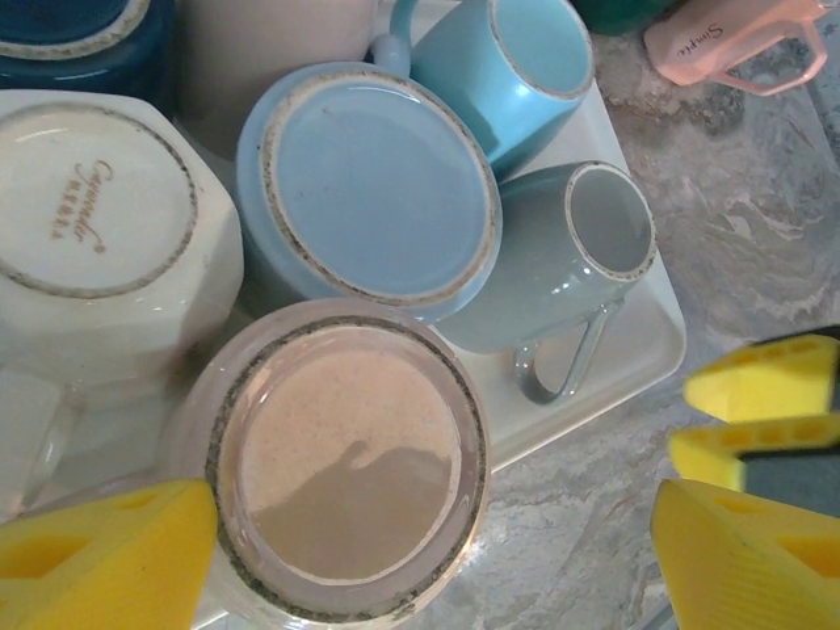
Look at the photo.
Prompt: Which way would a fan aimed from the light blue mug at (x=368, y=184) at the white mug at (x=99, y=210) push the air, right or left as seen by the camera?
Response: left

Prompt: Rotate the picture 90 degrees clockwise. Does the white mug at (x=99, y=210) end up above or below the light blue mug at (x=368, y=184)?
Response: above

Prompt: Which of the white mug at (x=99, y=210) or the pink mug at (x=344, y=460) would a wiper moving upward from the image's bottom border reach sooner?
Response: the pink mug

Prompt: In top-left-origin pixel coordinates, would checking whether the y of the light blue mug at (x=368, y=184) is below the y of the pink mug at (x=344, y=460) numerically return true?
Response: yes

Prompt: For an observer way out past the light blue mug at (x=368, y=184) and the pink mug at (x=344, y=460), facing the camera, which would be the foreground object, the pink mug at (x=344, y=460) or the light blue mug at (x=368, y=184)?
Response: the light blue mug

